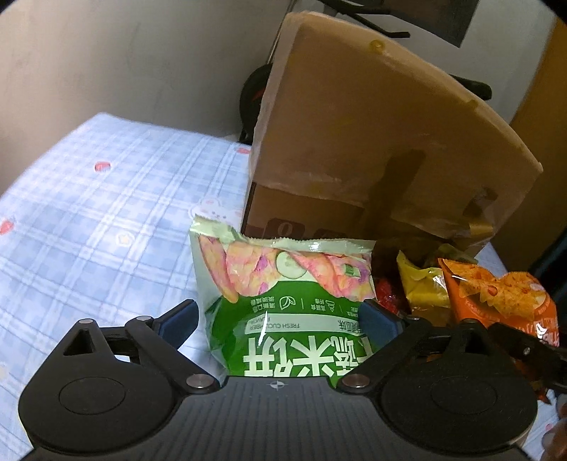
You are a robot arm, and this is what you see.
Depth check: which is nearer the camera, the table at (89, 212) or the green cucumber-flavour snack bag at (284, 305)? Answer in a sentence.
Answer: That's the green cucumber-flavour snack bag.
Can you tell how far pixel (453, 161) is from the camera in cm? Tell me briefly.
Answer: Close to 18.9 centimetres.
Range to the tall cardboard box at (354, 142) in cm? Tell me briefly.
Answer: Depth: 18.5 centimetres.
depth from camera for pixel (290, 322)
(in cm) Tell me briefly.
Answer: Around 12.3 centimetres.
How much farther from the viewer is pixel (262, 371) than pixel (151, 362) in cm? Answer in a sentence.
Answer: Pixel (262, 371) sits 4.3 centimetres further back.
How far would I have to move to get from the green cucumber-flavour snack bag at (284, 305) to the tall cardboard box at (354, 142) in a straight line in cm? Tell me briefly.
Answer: Around 13.2 centimetres, point to point.
